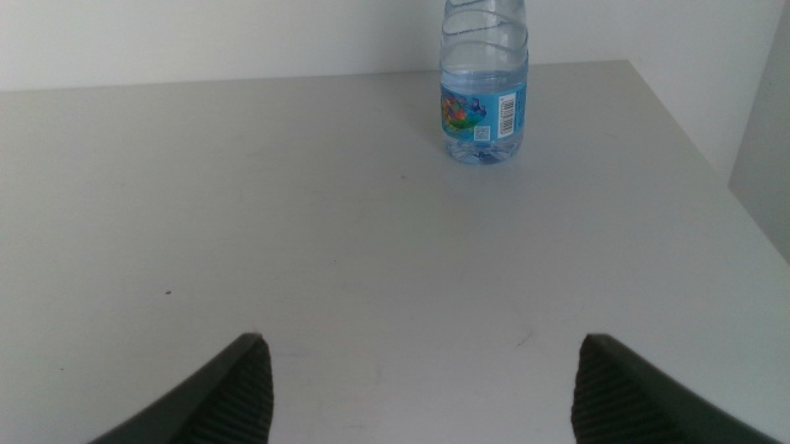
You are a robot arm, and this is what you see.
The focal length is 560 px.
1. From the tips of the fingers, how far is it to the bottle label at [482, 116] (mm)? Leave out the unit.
334
